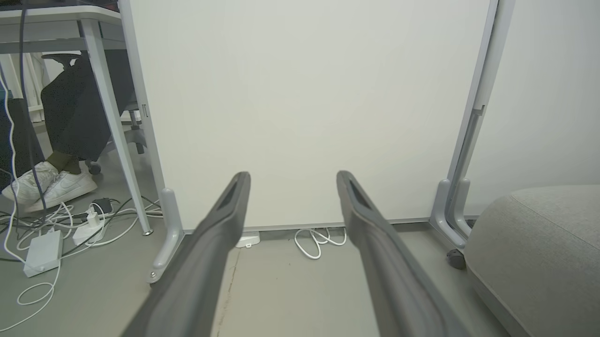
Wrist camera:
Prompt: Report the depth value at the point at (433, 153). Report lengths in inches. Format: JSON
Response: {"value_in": 30.5}

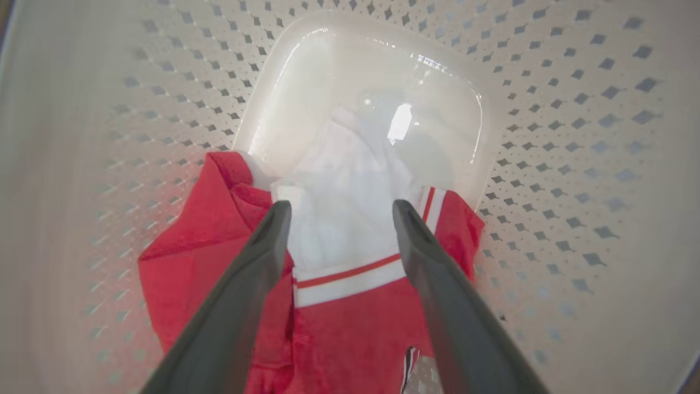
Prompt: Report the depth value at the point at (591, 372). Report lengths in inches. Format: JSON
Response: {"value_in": 3.6}

